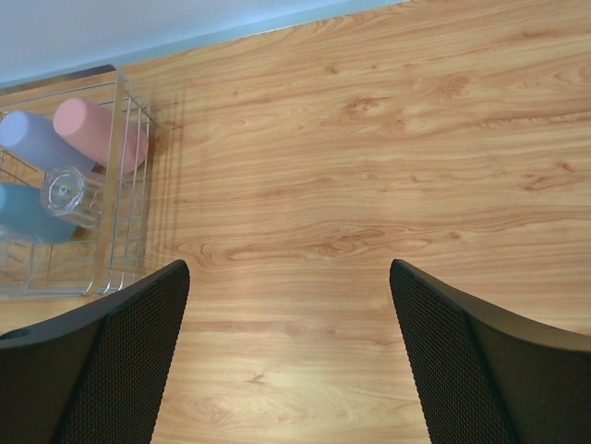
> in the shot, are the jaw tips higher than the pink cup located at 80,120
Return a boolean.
False
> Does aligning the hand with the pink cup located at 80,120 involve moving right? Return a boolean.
False
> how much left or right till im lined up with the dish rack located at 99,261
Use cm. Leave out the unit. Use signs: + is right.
-22.1
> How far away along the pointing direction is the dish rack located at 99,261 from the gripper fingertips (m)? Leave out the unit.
0.149
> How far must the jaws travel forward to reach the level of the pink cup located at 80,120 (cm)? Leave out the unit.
29.3
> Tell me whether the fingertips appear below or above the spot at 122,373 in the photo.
Above
